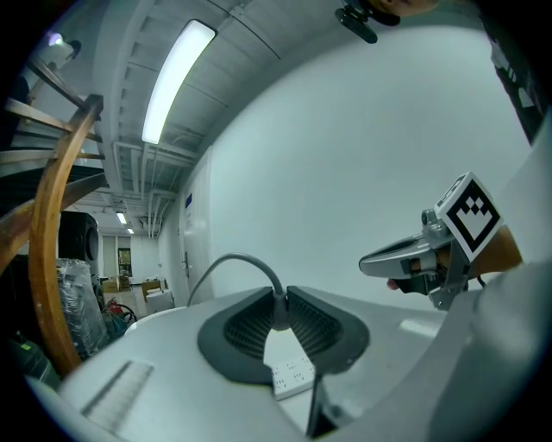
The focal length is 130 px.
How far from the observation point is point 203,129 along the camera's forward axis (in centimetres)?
122.6

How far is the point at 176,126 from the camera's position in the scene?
1053 mm

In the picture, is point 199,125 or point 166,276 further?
point 166,276

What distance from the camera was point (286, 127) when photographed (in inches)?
21.67

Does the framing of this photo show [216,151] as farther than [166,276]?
No

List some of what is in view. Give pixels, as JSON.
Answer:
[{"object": "cord", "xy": [234, 256]}]

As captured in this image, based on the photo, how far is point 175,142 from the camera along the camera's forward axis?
1238 mm

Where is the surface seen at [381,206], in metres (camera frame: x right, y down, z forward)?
(0.304, -0.045, 0.324)

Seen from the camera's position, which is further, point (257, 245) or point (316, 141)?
point (257, 245)

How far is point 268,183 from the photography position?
23.55 inches

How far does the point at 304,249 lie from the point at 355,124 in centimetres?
49.8

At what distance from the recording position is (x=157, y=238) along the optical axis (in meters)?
3.924

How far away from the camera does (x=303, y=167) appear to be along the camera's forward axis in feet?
1.611

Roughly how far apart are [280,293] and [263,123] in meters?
0.853

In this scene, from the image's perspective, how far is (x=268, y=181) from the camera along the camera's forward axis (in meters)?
0.599

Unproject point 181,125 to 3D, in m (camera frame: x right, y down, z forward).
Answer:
(-1.092, -1.090, 1.073)

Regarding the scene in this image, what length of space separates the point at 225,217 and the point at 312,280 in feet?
2.114

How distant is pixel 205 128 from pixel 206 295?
178.5 cm
